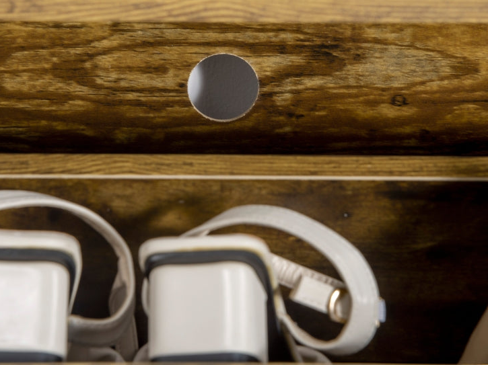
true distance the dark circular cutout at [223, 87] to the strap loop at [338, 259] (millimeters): 120
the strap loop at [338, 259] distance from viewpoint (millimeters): 337
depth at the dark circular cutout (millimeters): 421
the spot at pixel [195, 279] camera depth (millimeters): 317
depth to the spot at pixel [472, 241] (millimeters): 414
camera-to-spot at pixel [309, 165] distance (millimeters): 417
